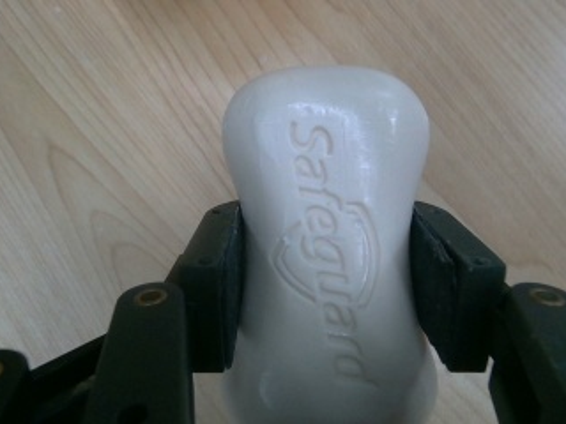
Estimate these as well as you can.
How much distance separates the camera from the spot at x=423, y=50? Measure in centimeters.
16.4
Give me the depth of the spot at x=221, y=94. Measure in centimeters.
15.8
Please report the distance between the lens and the spot at x=485, y=83. Measure in centimeters.
16.3
12 centimeters — is the spot at x=2, y=133 closer than that to the camera? Yes or no?
No
how far the spot at x=503, y=133 from the spot at x=423, y=50
Measure in centimeters.
4.9
